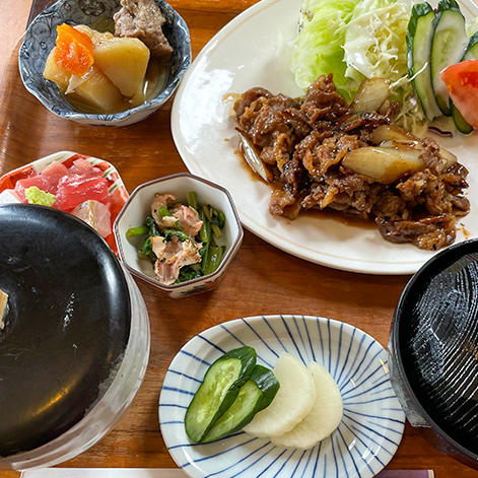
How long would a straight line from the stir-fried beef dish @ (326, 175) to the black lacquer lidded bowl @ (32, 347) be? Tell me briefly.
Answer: Approximately 182 millimeters.
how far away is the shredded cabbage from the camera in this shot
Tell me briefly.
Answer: 408 millimeters or so.
